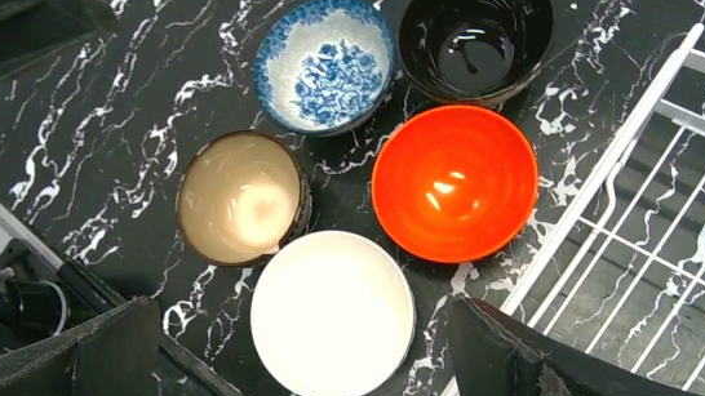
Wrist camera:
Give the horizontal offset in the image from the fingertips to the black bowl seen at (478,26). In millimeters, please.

Right 131 millimeters

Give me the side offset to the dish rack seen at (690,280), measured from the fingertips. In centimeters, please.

Right 25.5 centimeters

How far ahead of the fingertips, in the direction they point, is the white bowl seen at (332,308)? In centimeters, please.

13.9 centimeters

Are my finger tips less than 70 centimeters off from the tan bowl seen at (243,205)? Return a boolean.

True

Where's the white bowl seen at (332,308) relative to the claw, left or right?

Right

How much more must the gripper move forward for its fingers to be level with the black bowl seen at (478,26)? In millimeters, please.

311 millimeters

